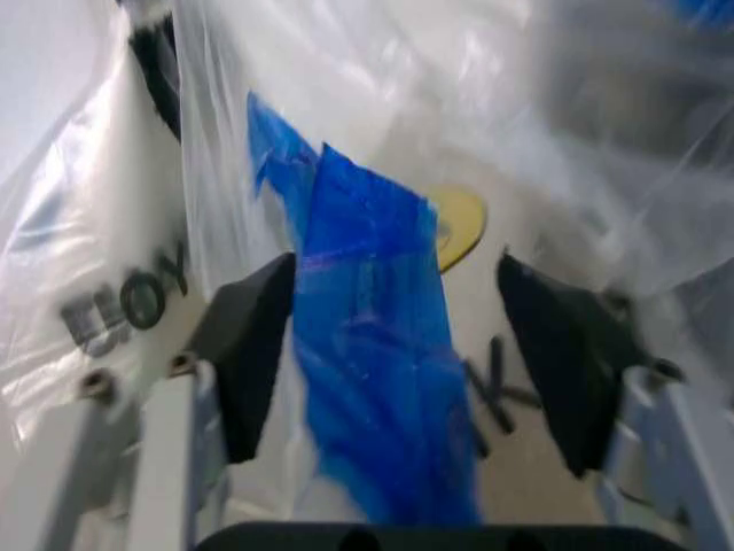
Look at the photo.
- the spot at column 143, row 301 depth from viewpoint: 25.3 cm
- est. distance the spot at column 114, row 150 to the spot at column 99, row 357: 10.1 cm
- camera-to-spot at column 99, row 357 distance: 24.2 cm
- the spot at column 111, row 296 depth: 24.1 cm
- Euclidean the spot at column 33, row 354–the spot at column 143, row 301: 6.2 cm
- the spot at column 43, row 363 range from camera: 22.7 cm
